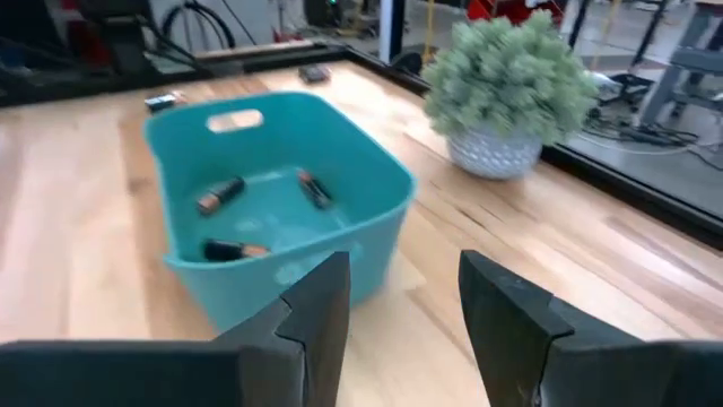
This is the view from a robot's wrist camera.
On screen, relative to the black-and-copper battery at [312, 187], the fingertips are lower.
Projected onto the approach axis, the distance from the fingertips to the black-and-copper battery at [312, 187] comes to 22.0 cm.
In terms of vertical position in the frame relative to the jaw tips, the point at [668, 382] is further down.
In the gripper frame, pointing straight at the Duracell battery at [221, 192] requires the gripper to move down.
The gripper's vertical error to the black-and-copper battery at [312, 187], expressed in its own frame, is 4.5 cm down.
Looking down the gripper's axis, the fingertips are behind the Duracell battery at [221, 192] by 20.6 cm.
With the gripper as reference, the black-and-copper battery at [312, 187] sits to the left.
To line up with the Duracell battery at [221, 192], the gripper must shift left.
